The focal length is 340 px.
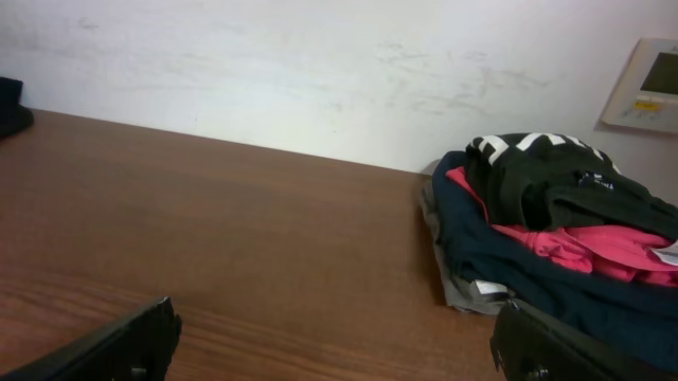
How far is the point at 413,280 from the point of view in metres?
0.369

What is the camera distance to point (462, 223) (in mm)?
379

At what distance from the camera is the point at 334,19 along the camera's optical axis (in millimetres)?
528

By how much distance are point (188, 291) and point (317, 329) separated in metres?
0.127

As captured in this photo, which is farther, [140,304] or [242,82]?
[242,82]

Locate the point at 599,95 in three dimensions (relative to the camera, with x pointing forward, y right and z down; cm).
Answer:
(51.6, 39.9, -14.2)

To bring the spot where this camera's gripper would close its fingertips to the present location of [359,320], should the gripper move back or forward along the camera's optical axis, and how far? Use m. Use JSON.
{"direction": "forward", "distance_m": 0.220}

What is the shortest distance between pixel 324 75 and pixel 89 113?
1.572 ft

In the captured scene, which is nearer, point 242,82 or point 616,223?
point 616,223

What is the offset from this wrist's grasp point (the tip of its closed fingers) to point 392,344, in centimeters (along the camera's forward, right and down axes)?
(20.0, 4.9, 9.9)

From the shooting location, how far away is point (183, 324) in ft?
0.948

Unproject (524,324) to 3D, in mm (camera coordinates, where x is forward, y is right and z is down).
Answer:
(82, 45, 32)

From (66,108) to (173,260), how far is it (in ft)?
1.768

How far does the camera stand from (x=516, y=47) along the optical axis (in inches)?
19.90

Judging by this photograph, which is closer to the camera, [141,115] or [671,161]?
[671,161]

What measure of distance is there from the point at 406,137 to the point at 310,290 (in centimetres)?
34.9

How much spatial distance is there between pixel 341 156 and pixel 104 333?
1.869ft

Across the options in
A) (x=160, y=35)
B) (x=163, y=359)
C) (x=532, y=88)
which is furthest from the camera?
(x=160, y=35)

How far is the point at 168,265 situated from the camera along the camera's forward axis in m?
0.349

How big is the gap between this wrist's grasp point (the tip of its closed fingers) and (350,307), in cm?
24.6

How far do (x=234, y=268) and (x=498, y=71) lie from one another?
47.2cm

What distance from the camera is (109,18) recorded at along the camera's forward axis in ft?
1.904

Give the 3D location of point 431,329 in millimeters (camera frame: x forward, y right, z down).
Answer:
(314, 88, 129)

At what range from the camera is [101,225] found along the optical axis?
0.391m

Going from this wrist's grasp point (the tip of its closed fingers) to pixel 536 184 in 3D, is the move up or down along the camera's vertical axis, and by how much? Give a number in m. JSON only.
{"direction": "up", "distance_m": 0.040}

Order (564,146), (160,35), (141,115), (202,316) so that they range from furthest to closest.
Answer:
(141,115), (160,35), (564,146), (202,316)

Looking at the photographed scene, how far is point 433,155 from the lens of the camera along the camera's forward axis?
600 mm
